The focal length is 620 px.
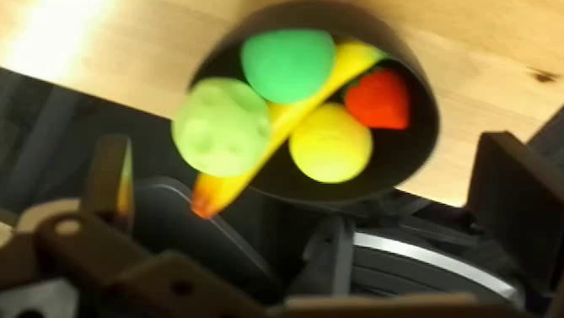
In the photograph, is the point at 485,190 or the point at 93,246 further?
the point at 485,190

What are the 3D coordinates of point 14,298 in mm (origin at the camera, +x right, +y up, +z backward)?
(-48, -25, -107)

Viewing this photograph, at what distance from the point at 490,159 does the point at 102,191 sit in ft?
0.311

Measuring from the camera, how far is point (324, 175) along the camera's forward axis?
18.14 inches

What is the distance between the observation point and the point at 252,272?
1195mm

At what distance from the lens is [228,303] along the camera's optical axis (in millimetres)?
86

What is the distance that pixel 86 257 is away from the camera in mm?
102

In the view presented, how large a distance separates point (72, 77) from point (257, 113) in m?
0.191

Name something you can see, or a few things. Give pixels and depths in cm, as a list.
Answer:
- small red fruit [379,99]: 43.8 cm

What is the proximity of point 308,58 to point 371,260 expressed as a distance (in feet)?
2.728

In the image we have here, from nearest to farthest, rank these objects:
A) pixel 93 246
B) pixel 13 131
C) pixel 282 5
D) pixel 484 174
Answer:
pixel 93 246
pixel 484 174
pixel 282 5
pixel 13 131

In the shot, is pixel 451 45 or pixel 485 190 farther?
pixel 451 45

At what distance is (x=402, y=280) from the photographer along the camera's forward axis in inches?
47.30

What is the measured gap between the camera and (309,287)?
1.144 meters

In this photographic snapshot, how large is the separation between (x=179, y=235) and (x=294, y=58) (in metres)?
0.833

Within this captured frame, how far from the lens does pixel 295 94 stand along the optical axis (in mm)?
401

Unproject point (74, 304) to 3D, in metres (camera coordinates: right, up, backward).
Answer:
(-0.039, -0.028, -0.114)

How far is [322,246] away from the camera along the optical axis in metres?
1.142
